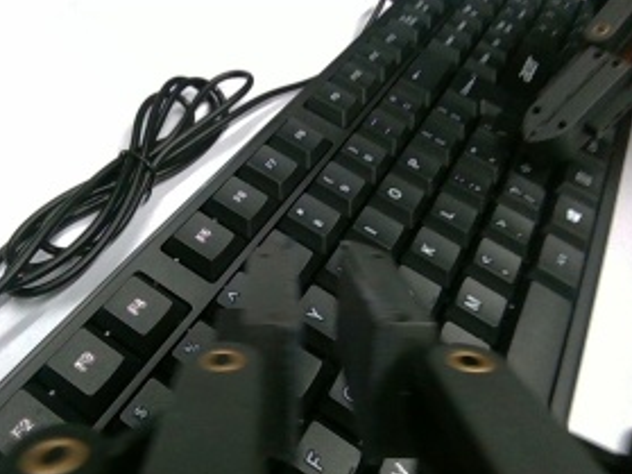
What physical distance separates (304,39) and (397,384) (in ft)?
0.712

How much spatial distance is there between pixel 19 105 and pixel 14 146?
0.078 feet

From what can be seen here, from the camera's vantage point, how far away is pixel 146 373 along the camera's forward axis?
11.9cm

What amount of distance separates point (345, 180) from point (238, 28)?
0.127 m

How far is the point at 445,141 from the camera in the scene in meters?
0.197

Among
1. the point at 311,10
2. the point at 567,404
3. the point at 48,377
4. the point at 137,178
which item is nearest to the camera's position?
the point at 48,377

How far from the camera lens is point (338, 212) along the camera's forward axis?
0.165m

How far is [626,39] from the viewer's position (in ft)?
0.660

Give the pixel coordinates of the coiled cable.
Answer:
(109, 196)

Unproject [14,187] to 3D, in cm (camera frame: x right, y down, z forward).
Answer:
(-10.7, -1.8, 16.5)

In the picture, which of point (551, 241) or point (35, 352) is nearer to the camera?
point (35, 352)

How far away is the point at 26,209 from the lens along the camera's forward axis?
161 mm

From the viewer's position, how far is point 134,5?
24.6cm

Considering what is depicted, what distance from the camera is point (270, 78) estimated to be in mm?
230

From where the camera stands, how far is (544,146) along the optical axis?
19.3cm

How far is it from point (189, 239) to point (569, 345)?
122 mm

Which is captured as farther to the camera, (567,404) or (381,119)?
(381,119)

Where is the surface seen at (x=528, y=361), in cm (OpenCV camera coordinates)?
(6.2, 3.6, 14.8)
